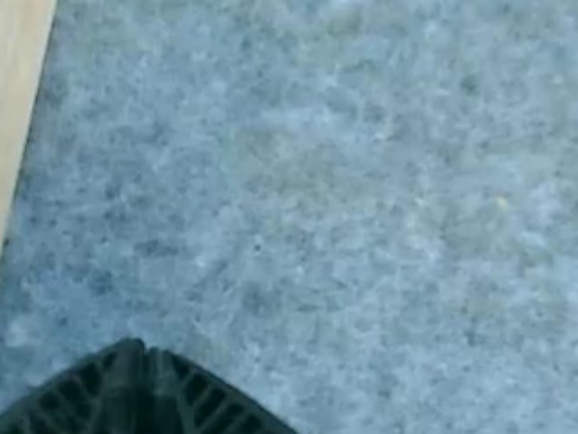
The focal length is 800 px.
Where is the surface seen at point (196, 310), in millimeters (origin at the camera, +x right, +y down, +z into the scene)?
(-16, 16, 136)

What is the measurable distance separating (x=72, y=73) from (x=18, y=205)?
2.5cm

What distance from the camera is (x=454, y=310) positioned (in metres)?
0.14

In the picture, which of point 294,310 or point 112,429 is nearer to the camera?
point 112,429

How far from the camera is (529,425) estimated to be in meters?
0.14

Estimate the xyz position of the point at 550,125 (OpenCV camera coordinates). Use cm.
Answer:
(4.6, -1.6, 15.0)

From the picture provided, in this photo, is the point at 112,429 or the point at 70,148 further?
the point at 70,148

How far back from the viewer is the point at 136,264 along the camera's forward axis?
0.445 feet

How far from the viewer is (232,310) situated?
0.449 feet

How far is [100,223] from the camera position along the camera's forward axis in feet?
0.45

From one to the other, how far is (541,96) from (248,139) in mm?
53

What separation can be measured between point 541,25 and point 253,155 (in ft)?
0.19

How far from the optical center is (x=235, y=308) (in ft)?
0.45

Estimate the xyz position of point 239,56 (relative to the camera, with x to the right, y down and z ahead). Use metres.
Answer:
(-0.009, -0.029, 0.143)

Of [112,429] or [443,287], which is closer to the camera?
[112,429]

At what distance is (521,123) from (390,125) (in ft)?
0.08

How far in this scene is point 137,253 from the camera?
5.35 inches

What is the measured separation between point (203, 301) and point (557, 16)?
0.272 ft

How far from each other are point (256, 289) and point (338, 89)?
0.04m

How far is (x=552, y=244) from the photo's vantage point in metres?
0.15

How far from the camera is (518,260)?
14.5cm
